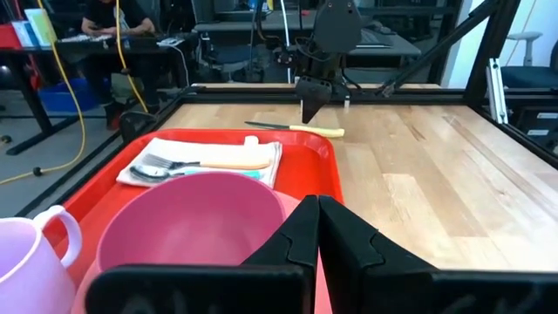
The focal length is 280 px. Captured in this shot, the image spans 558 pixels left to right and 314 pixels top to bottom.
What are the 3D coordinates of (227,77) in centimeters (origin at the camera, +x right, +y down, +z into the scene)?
(-64.7, -98.2, 334.6)

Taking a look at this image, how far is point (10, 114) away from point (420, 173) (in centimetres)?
412.3

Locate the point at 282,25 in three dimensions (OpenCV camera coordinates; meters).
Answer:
(0.001, -0.467, 0.979)

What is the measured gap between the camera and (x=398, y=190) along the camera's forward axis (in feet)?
1.35

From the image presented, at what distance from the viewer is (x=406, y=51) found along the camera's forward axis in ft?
3.12

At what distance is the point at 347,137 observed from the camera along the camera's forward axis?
1.839 ft

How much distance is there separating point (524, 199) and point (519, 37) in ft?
8.88

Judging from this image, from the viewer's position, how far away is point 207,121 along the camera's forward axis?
0.63 metres

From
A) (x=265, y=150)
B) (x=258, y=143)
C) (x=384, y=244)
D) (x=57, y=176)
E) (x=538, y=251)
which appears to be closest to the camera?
(x=384, y=244)

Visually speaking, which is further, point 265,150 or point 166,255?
point 265,150

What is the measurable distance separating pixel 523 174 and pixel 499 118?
215 mm

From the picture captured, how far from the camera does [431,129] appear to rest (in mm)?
586

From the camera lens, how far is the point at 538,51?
7.905ft

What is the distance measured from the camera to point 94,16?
223.1cm

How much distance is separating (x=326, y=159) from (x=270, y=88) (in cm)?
39.0

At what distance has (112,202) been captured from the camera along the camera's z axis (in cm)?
39.5

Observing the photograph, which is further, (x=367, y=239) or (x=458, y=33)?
(x=458, y=33)

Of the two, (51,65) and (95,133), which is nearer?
(95,133)

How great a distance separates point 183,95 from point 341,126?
1.398 ft

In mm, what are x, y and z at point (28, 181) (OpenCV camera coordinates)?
(-1817, 157, 2002)

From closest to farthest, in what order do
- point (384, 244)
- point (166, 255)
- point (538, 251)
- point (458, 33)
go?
1. point (384, 244)
2. point (166, 255)
3. point (538, 251)
4. point (458, 33)

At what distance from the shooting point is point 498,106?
0.61 metres

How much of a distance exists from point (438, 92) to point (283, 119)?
0.42m
